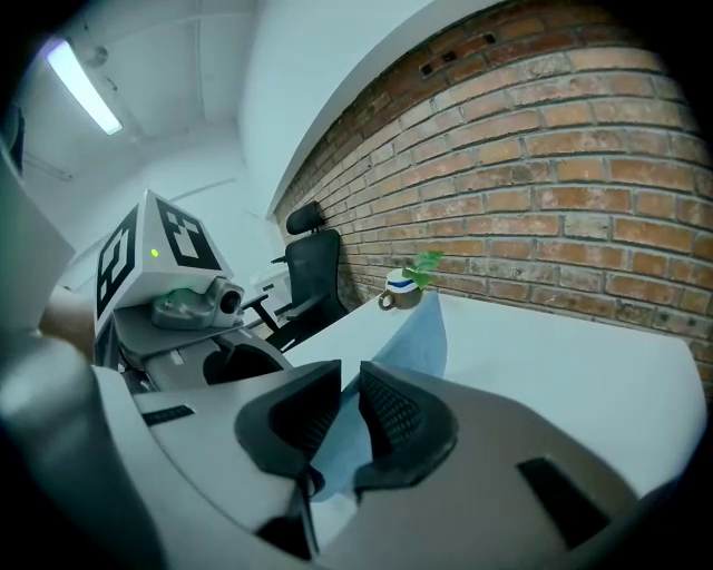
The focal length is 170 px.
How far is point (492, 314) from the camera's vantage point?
11.68 inches

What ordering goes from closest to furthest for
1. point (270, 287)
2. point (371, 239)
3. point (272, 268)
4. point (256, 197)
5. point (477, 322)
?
point (477, 322), point (371, 239), point (270, 287), point (272, 268), point (256, 197)

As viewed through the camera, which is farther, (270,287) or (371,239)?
(270,287)

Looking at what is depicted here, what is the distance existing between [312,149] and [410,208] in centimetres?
73.8

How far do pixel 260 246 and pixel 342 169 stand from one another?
6.392ft

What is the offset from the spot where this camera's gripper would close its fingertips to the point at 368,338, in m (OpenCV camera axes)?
(0.038, 0.077, 0.255)

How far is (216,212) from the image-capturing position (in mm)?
1801

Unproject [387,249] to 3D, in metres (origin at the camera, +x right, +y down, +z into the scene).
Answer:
(0.143, -0.132, 0.716)

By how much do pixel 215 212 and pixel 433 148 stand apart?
2576mm

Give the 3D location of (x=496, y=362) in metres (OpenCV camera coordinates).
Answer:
(0.222, 0.128, 0.202)

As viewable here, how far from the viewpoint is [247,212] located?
2.039 m

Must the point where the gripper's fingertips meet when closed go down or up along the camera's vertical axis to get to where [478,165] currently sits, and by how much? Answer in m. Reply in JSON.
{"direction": "up", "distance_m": 0.339}

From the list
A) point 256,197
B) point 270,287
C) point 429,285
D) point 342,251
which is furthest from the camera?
point 256,197

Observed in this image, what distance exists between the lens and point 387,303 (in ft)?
1.409

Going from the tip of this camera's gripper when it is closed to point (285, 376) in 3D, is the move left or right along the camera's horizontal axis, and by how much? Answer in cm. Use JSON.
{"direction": "left", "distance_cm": 2.8}

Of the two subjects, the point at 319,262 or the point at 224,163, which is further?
the point at 224,163

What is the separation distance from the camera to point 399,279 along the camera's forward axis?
399 mm

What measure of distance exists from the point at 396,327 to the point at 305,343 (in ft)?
0.747

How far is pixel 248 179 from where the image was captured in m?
1.968

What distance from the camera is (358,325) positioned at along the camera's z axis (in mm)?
420

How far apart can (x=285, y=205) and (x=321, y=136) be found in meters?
1.105

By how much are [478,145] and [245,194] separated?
264.1 centimetres

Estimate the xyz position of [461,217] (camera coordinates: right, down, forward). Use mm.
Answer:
(303, -177, 412)

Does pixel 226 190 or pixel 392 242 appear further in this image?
pixel 226 190

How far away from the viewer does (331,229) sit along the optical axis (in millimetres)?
994

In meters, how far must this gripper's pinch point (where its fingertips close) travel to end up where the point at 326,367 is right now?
0.015

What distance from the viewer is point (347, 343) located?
367mm
